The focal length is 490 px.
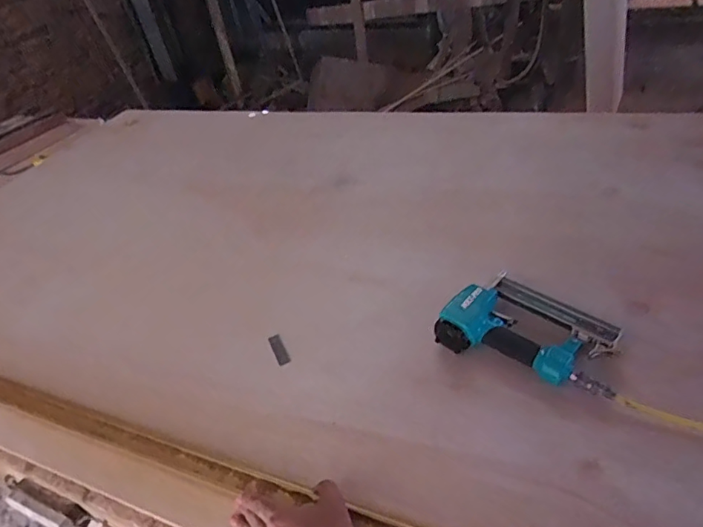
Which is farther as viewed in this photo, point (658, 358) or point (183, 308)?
point (183, 308)

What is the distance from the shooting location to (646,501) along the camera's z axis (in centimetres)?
55.5

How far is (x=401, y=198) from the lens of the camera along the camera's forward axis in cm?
110.0

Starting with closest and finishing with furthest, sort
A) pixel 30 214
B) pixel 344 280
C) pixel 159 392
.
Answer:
pixel 159 392 → pixel 344 280 → pixel 30 214

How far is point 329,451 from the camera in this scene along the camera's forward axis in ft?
2.221

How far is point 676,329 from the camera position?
0.762 m

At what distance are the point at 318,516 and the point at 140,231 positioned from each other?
83.1 centimetres

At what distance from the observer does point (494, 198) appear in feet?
3.646

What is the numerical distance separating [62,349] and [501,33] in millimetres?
2523

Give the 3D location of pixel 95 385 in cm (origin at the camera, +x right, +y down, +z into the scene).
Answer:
(-43.2, 20.6, 83.8)

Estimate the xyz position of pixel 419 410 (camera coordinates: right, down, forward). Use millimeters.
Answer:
(96, 209, 700)

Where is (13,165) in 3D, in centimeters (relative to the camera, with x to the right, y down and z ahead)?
(-114.9, -33.5, 169.1)

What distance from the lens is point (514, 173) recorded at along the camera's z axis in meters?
1.184

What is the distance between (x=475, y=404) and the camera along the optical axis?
0.690m

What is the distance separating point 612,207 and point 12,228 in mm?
1496

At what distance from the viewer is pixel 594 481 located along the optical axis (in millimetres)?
582

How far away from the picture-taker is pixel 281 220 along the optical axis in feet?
3.474

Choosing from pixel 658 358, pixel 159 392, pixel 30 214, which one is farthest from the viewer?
pixel 30 214

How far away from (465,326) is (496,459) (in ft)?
0.620

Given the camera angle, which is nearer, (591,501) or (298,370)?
(591,501)

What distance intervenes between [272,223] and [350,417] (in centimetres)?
49.0

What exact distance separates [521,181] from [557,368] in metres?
0.595

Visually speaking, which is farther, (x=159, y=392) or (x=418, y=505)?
(x=159, y=392)
